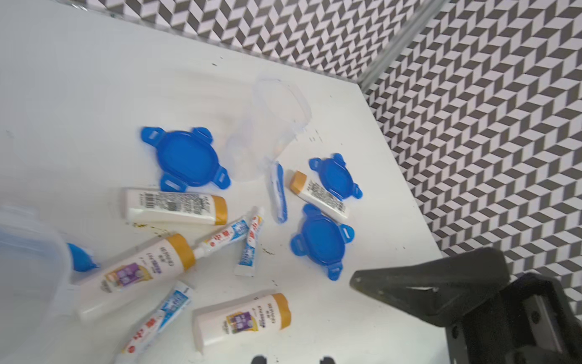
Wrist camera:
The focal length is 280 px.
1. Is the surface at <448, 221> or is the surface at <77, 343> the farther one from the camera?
the surface at <448, 221>
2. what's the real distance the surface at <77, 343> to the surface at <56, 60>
approx. 335 mm
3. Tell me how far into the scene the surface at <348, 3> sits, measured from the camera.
approx. 670 mm
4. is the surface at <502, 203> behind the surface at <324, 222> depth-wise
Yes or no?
yes
